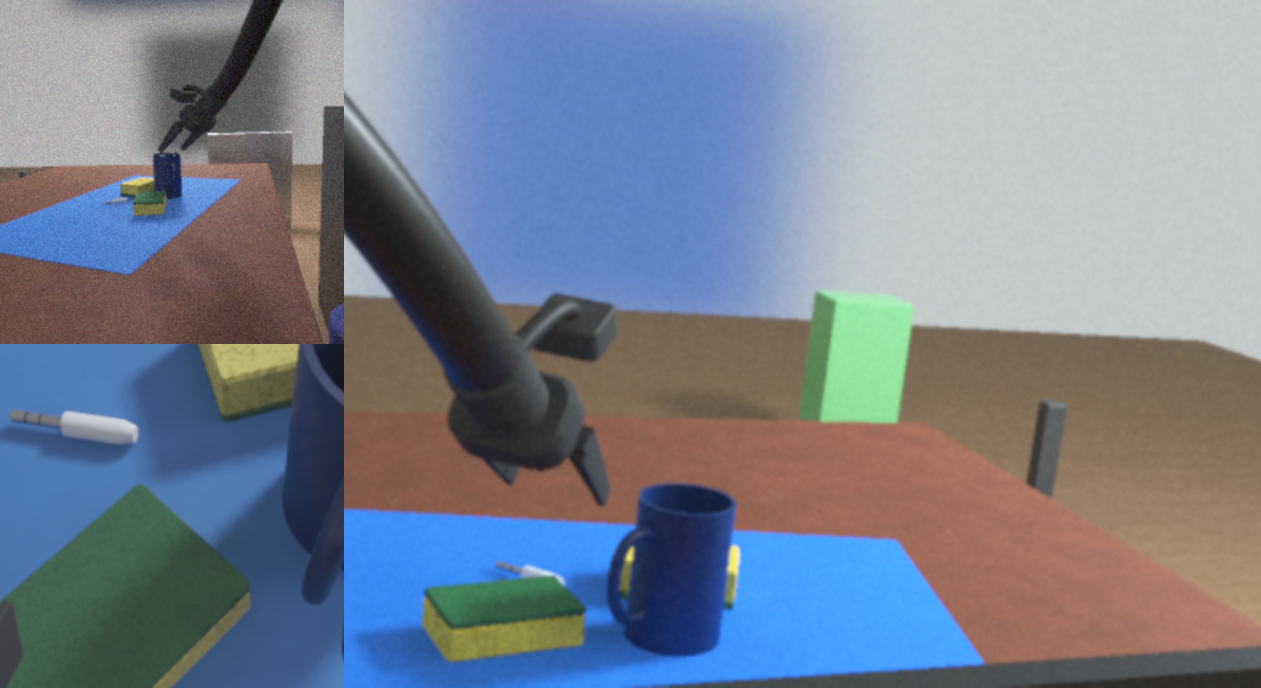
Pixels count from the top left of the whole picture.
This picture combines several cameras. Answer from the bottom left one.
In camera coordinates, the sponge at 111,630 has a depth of 22.3 centimeters.
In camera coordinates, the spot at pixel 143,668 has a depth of 21.5 centimeters.
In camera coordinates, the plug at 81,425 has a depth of 29.1 centimeters.
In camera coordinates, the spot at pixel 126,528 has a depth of 24.1 centimeters.
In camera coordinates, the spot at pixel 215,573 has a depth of 22.7 centimeters.
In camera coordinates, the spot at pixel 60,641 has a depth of 22.4 centimeters.
